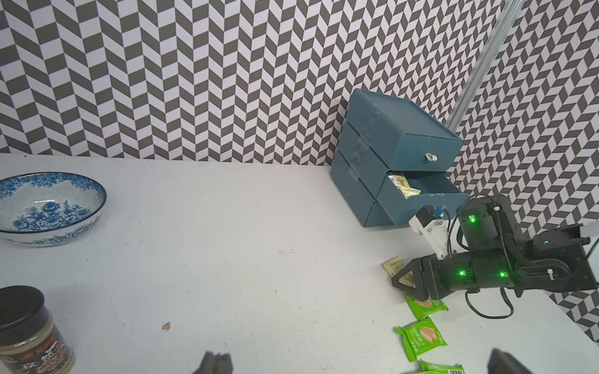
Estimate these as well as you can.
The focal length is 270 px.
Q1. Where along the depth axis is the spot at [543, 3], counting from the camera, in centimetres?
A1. It's roughly 65.0 centimetres from the lens.

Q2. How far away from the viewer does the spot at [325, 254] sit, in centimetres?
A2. About 52.3 centimetres.

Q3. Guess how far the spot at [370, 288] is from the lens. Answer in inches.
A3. Looks like 18.8 inches.

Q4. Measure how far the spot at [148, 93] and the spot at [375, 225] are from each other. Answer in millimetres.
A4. Roughly 530 millimetres.

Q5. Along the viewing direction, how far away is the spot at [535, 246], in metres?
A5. Approximately 0.301 metres.

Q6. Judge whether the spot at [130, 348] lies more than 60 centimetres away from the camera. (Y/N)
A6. N

